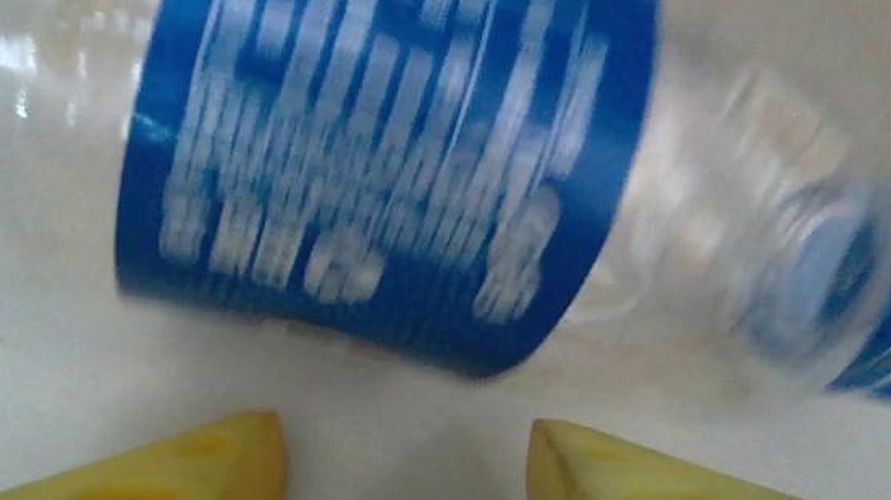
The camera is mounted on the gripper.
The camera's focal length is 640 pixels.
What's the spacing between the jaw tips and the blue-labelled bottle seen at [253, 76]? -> 60mm
